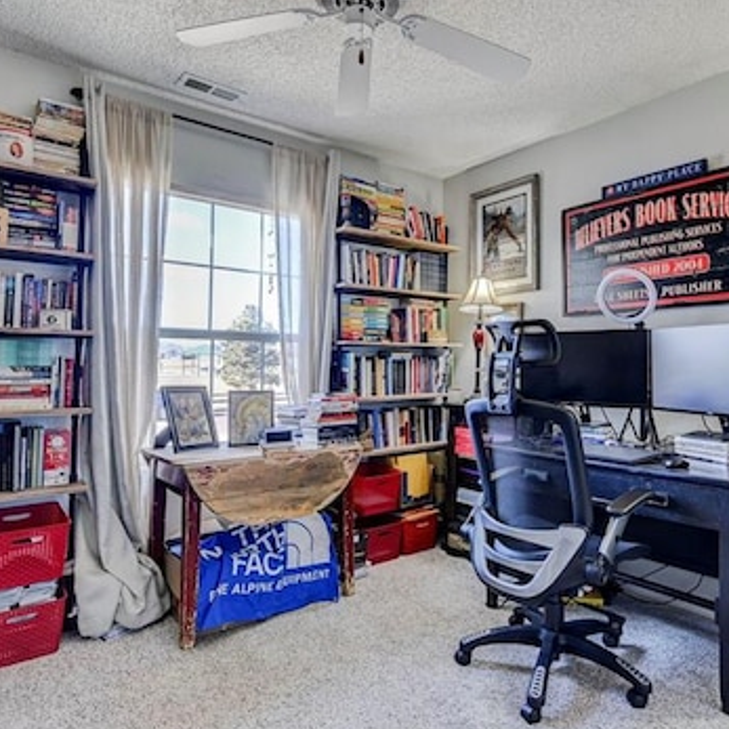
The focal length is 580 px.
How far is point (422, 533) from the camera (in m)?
3.600
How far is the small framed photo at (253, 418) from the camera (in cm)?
288.7
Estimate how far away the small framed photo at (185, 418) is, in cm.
273.2
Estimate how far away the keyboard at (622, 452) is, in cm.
235.5
